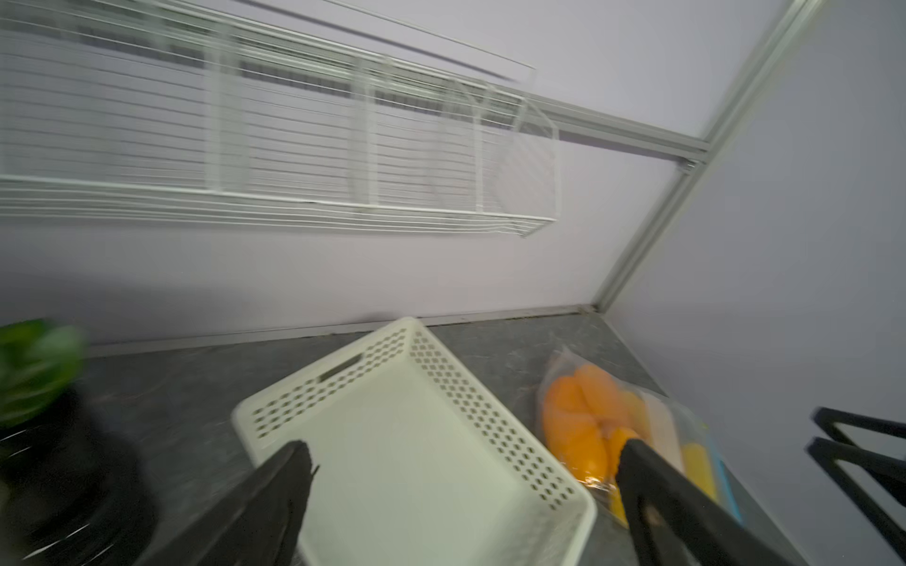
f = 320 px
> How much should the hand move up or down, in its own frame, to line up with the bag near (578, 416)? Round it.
12 in down.
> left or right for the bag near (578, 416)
Right.
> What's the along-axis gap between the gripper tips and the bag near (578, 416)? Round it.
11 in.
